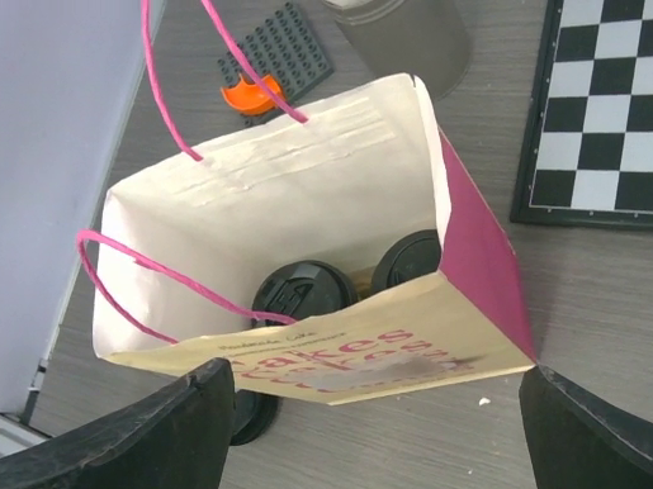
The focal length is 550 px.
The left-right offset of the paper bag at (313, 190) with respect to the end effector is 4.6 centimetres to the left.
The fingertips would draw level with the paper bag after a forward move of 22.0 centimetres.
